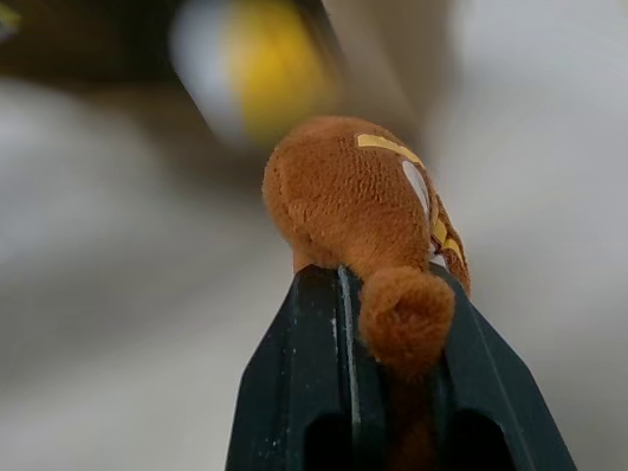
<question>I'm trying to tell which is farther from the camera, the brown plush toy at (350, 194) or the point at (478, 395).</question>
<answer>The brown plush toy at (350, 194) is the more distant one.</answer>
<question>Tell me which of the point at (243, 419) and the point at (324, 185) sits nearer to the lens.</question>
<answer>Looks like the point at (243, 419).</answer>
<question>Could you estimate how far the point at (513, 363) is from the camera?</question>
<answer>6.5 cm.</answer>
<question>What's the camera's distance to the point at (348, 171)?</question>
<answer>Roughly 8.1 cm from the viewpoint.</answer>
